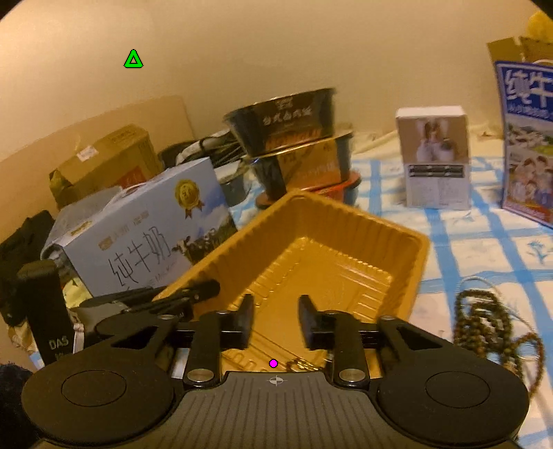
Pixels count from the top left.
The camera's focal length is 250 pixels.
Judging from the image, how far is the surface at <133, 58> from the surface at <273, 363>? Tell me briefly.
The surface at <133, 58> and the surface at <273, 363> sit about 157.8 cm from each other.
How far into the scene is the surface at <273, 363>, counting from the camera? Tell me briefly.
Seen from the camera, the surface at <273, 363> lies at a depth of 24.9 cm.
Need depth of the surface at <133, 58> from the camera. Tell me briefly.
The range from the camera to the surface at <133, 58> is 101.0 cm.
